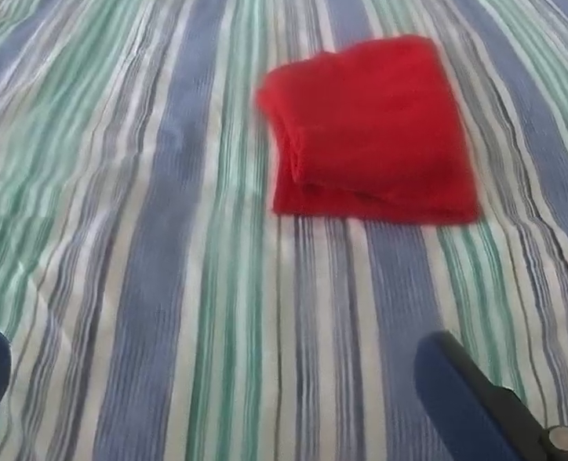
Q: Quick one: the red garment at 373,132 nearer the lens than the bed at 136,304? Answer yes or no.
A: No.
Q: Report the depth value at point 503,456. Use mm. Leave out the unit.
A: 75
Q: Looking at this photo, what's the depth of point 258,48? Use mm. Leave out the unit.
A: 562
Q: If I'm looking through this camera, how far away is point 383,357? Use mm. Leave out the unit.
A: 335
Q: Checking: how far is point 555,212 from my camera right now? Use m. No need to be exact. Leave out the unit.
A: 0.42
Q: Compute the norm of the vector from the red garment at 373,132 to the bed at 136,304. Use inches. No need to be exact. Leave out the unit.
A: 10
